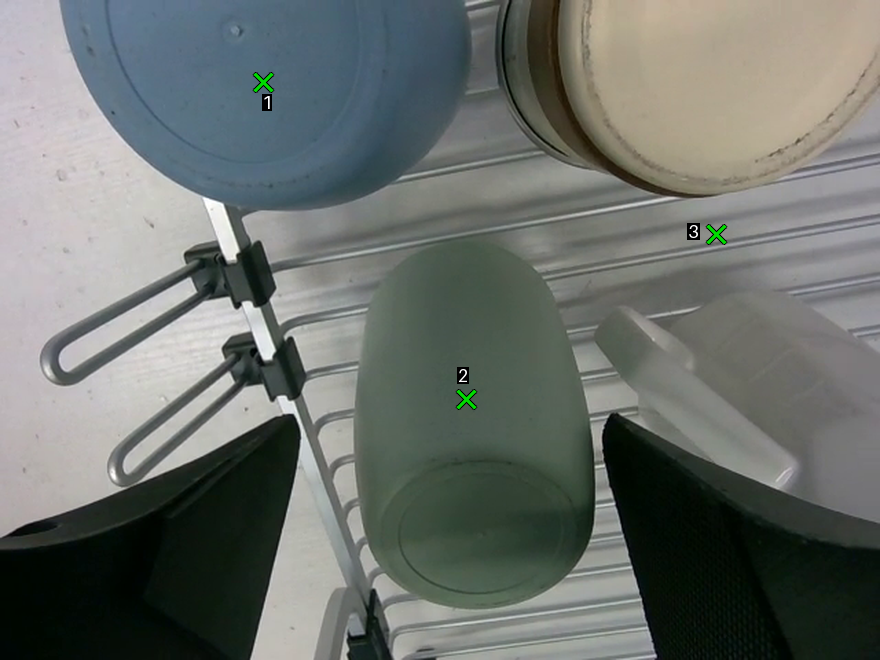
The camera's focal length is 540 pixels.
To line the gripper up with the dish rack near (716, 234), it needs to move 12.4 centimetres right.
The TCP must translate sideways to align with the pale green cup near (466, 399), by 0.5 centimetres right.
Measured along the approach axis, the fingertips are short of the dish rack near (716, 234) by 11.3 centimetres.
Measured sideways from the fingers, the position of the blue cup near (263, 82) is 2.7 centimetres left.
